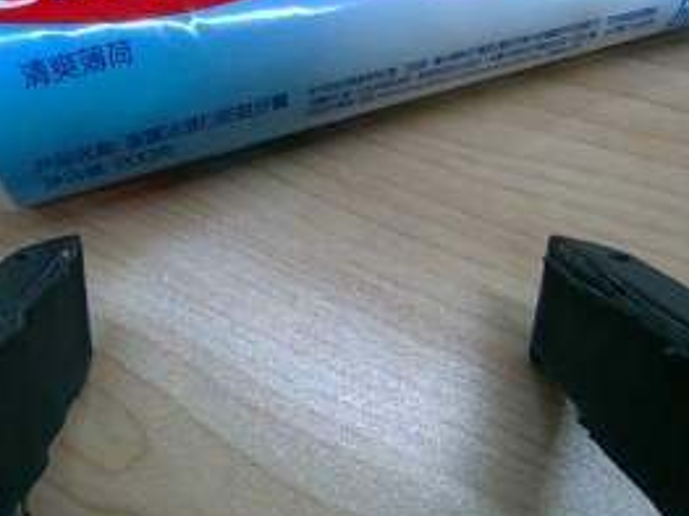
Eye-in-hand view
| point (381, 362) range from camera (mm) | 106 |
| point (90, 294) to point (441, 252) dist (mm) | 69 |
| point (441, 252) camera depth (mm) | 117 |
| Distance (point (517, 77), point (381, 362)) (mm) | 78 |
